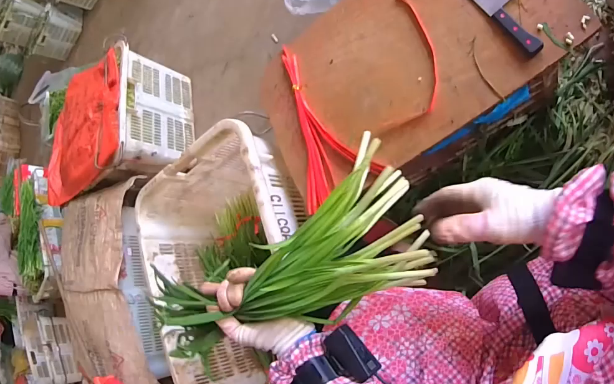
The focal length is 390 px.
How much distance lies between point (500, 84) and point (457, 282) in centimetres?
38.6

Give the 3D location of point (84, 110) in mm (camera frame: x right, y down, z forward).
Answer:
(-828, -273, 1228)

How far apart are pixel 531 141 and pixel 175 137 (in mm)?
1140

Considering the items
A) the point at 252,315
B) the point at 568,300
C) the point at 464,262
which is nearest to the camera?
the point at 568,300

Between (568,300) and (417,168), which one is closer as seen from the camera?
(568,300)

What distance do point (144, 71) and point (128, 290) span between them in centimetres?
75.5

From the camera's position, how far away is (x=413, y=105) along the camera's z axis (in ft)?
1.981

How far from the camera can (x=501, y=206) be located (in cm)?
31.8

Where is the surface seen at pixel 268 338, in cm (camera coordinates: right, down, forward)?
(-4.8, 18.3, 45.1)

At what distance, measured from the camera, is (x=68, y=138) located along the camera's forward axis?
1289 millimetres

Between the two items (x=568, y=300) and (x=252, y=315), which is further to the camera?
(x=252, y=315)

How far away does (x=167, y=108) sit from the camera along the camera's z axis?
131.4cm

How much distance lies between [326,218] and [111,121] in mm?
951

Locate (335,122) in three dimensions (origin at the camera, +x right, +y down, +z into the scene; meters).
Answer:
(0.052, -0.127, 0.695)

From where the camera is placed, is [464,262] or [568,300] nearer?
[568,300]

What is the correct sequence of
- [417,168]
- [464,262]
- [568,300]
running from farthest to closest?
[417,168]
[464,262]
[568,300]

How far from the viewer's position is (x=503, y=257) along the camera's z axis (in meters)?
0.607

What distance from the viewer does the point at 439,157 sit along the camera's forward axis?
0.757 meters

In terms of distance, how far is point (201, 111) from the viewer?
1424 millimetres

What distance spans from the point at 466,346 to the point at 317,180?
0.390 metres

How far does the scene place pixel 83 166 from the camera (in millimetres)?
1205

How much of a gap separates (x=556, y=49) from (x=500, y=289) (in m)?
0.370

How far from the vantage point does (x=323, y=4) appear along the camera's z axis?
83.8 cm
